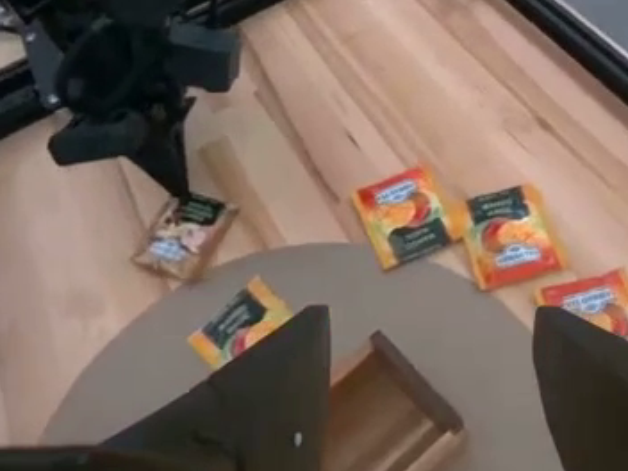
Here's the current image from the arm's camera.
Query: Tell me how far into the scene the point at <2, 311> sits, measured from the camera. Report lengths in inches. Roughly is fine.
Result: roughly 19 in
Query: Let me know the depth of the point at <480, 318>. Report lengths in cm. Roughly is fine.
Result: roughly 38 cm
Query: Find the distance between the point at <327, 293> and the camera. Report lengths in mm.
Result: roughly 423 mm
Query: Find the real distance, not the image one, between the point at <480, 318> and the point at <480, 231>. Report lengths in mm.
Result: roughly 67 mm
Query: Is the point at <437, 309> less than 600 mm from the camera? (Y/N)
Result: Y
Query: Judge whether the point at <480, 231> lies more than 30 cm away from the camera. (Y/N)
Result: Y
